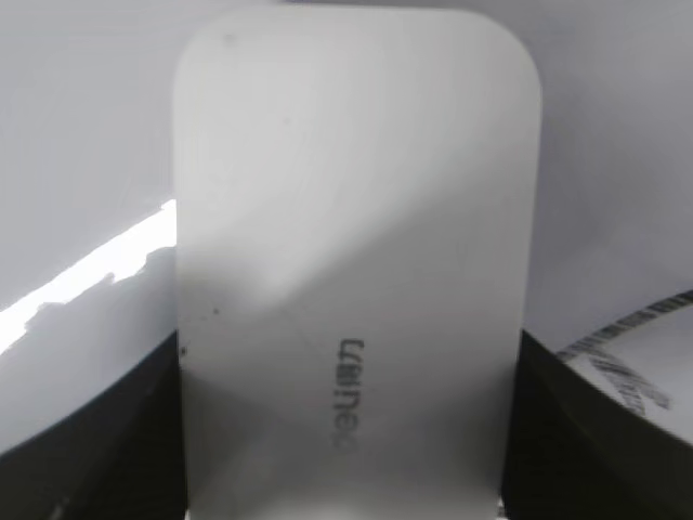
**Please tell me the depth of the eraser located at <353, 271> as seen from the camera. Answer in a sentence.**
Looking through the camera, the eraser located at <353, 271> is about 8.7 centimetres away.

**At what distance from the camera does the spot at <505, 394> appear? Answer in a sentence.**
From the lens, the spot at <505, 394> is about 9.8 centimetres away.

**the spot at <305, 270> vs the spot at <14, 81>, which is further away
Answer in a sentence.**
For the spot at <305, 270> versus the spot at <14, 81>, the deeper object is the spot at <14, 81>.

